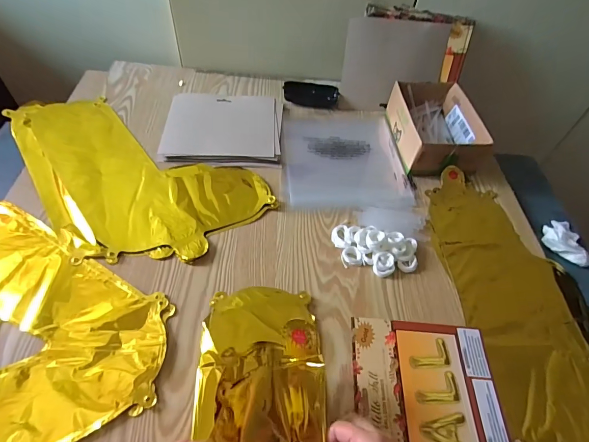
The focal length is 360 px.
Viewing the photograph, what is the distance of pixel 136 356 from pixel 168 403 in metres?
0.06

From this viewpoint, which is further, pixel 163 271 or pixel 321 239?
pixel 321 239

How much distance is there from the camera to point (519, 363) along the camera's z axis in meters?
0.43

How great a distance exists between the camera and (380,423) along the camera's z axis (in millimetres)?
377

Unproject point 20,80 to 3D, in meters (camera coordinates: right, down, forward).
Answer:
(-0.724, -0.371, 0.941)

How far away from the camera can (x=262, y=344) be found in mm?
366

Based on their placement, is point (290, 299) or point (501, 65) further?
point (501, 65)

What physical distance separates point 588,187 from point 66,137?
166.4 centimetres

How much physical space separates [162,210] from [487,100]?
0.87 m

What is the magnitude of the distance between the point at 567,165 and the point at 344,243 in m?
1.31

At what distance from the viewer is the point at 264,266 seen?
0.49 m

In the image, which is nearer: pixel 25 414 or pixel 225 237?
pixel 25 414

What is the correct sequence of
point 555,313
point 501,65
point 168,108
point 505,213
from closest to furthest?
point 555,313 < point 505,213 < point 168,108 < point 501,65

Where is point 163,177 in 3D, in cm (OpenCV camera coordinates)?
(-21.3, -7.1, 57.8)

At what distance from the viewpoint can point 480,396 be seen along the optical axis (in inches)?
15.77

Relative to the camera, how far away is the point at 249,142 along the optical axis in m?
0.65

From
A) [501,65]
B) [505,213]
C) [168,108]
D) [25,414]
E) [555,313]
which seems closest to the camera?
[25,414]

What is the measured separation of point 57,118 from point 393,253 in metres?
0.62

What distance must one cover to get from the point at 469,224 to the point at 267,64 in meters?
0.55

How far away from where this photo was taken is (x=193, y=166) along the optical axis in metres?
0.60

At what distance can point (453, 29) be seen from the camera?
0.68 m

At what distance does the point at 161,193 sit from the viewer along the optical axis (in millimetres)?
554

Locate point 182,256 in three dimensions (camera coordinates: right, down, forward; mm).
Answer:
(-152, 49, 482)
